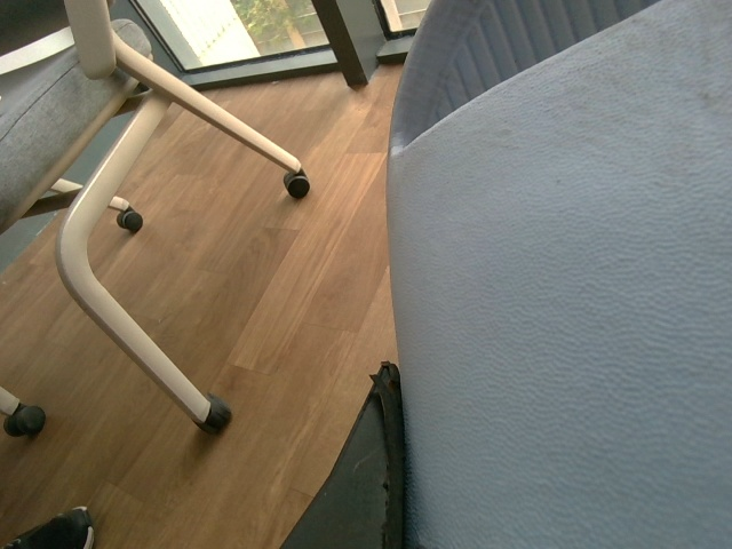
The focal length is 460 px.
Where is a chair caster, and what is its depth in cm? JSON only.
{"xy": [26, 420], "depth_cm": 89.9}
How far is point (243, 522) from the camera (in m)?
0.650
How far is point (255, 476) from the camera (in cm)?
68.0
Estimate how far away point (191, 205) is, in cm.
119.3
